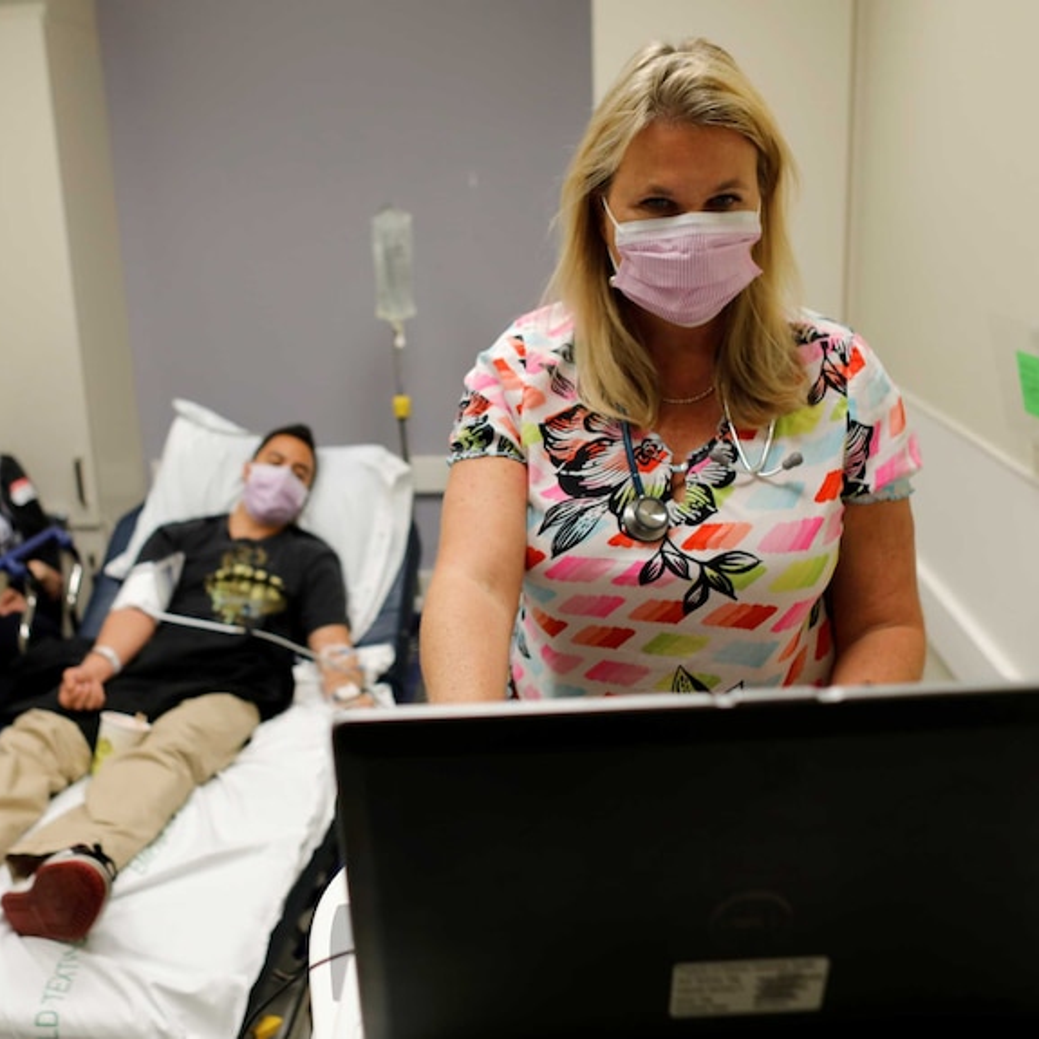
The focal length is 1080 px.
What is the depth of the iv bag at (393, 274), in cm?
333.4
